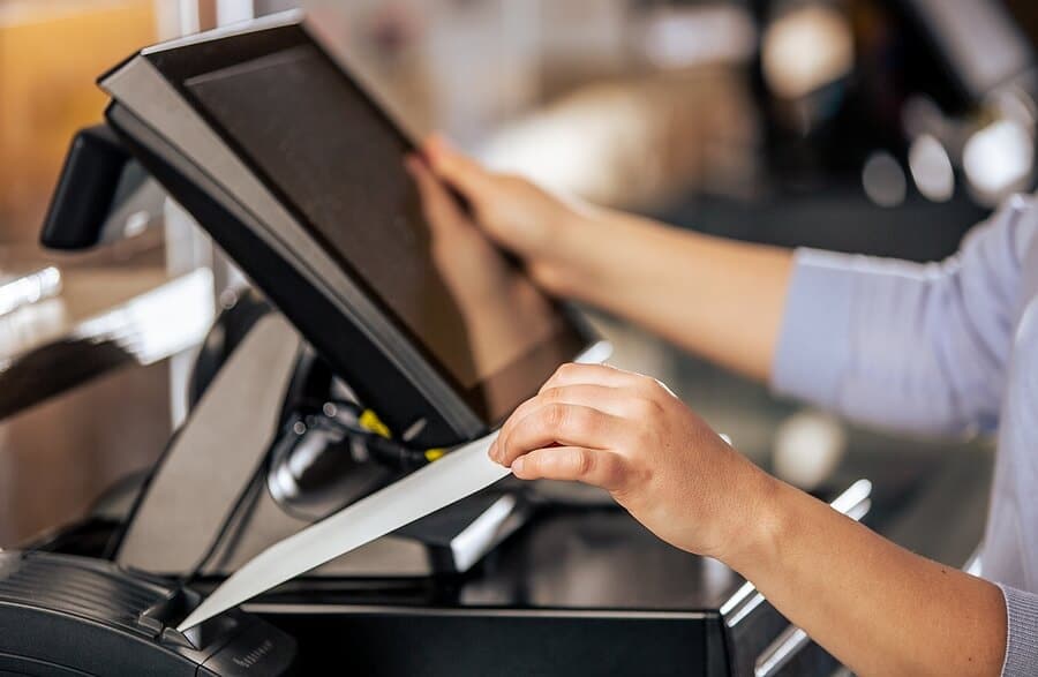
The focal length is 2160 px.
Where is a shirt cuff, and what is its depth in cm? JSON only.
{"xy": [815, 328], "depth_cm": 170.4}
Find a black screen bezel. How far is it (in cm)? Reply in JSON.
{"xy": [298, 37], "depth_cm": 147.5}
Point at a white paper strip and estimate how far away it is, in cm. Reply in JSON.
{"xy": [358, 525], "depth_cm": 116.8}
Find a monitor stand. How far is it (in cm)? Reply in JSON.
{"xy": [240, 502], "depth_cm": 137.2}
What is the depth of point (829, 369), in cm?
170.6
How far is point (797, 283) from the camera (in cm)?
171.4
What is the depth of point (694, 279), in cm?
172.8
